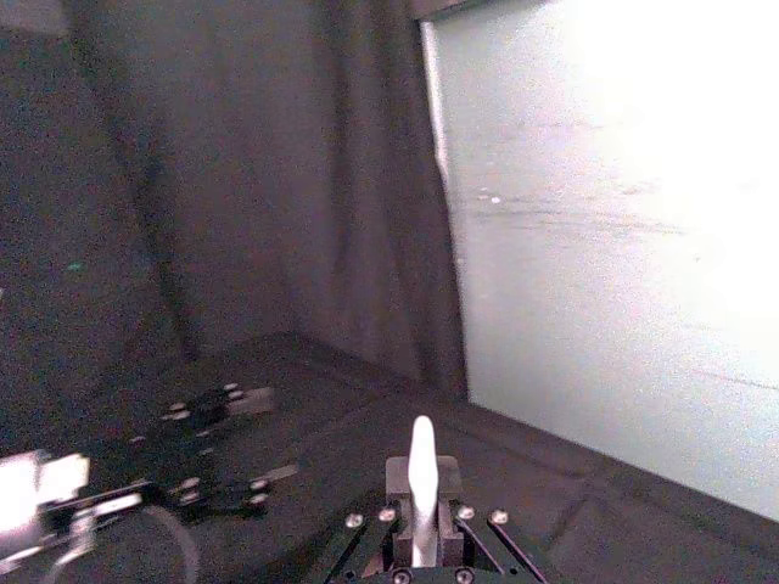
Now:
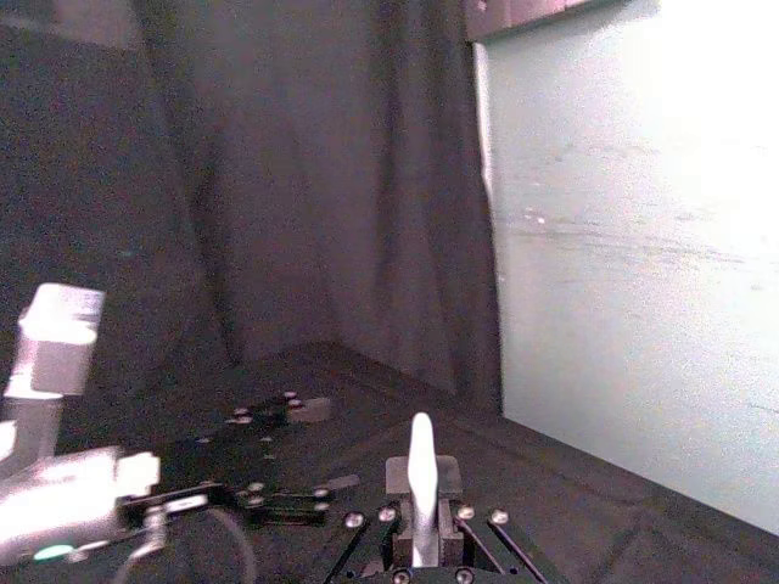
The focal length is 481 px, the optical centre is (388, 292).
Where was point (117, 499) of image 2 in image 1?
[39, 505]
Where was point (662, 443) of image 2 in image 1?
[619, 414]
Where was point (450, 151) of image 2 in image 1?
[402, 134]
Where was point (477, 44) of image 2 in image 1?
[425, 22]
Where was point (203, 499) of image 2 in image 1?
[137, 499]
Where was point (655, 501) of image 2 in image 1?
[600, 471]
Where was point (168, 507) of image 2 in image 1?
[98, 510]
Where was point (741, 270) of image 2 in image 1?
[685, 242]
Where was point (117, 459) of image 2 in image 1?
[40, 464]
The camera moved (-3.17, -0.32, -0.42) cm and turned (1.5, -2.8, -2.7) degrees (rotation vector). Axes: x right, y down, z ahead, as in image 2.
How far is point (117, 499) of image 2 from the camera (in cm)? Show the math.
Same point in image 1: (39, 505)
Lens distortion: small
Corrected for the turn = (39, 505) rotated by (-1.5, 2.8, 2.7) degrees = (60, 497)
Disparity in x = 60 − 117 = -57 px
Pixels from centre = 60 − 388 = -328 px
Depth = (focal length × move right − pixels from centre × move ahead) ÷ disparity = (481 × (-3.17) − (-328) × (-0.42)) ÷ (-57) = (-1524.77 − 137.76) ÷ (-57) = -1662.53 ÷ (-57) = 29.2 cm
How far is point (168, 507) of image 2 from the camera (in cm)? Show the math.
Same point in image 1: (98, 510)
Lens distortion: small
Corrected for the turn = (98, 510) rotated by (-1.5, 2.8, 2.7) degrees = (116, 506)
Disparity in x = 116 − 168 = -52 px
Pixels from centre = 116 − 388 = -272 px
Depth = (focal length × move right − pixels from centre × move ahead) ÷ disparity = (481 × (-3.17) − (-272) × (-0.42)) ÷ (-52) = (-1524.77 − 114.24) ÷ (-52) = -1639.01 ÷ (-52) = 31.5 cm
